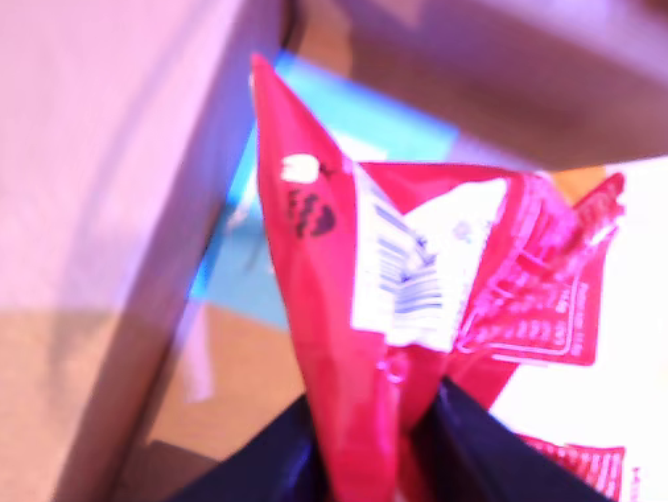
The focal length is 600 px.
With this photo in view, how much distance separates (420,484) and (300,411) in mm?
25

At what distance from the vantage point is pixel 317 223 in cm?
8.9

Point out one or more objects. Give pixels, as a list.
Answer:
- red bag [380, 334]

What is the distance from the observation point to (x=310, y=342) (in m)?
0.087

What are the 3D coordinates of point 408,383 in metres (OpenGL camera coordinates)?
(0.013, -0.023, -0.102)

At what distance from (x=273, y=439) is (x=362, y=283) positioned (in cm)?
3.3

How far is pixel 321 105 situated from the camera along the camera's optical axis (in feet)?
0.684

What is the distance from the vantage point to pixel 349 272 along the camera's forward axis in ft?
0.287

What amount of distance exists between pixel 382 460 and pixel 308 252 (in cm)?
3.2

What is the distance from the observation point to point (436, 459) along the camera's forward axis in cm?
11.0

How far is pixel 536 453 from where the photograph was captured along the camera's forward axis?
0.300 ft

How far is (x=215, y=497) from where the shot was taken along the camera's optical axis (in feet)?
0.270

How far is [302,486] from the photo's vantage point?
0.097m

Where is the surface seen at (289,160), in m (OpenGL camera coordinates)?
(-0.007, 0.014, -0.091)

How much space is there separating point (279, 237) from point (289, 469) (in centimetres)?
3.5
